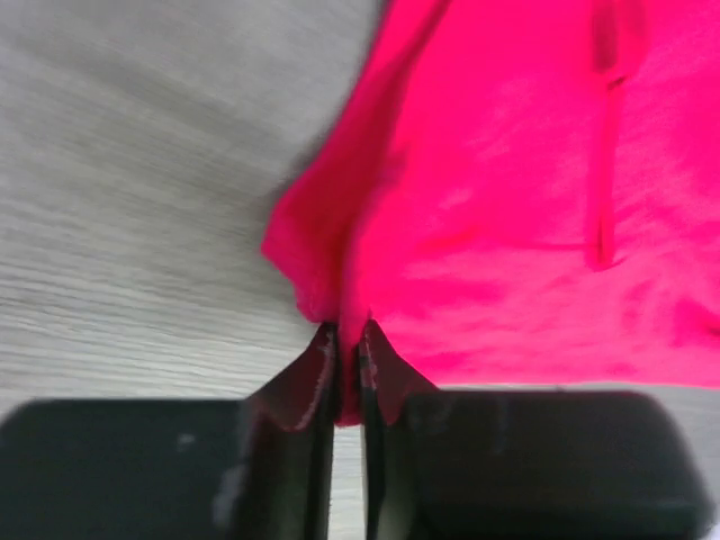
The spot at x=221, y=267 has a depth from the camera of 14 cm.
The estimated depth of the spot at x=513, y=353 from the camera is 22 cm.
Seen from the camera, the spot at x=577, y=146 lies at a depth of 17 cm.
The distance from the camera to the spot at x=232, y=223 is 13 cm.
